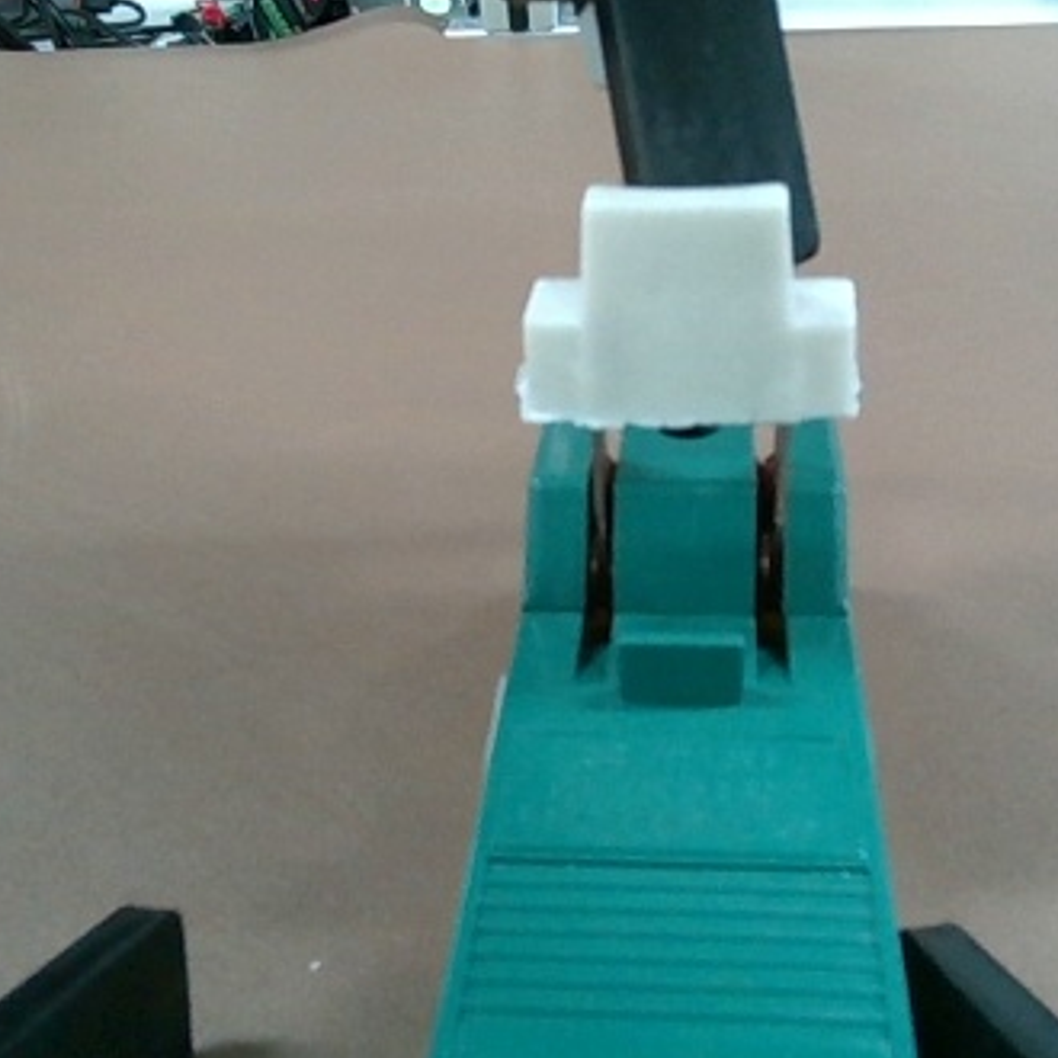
Input: Relative to the photo, should the load switch seen at x=671, y=924 be pushed down or up so it arrives at the white lever seen at x=690, y=309?
A. down
B. up
Output: B.
Input: Is the white lever seen at x=690, y=309 under 1 cm wide?
A. Yes
B. No
Output: B.
Input: Must the white lever seen at x=690, y=309 go left or right to be in the horizontal centre of the picture?
A. right
B. left
Output: B.
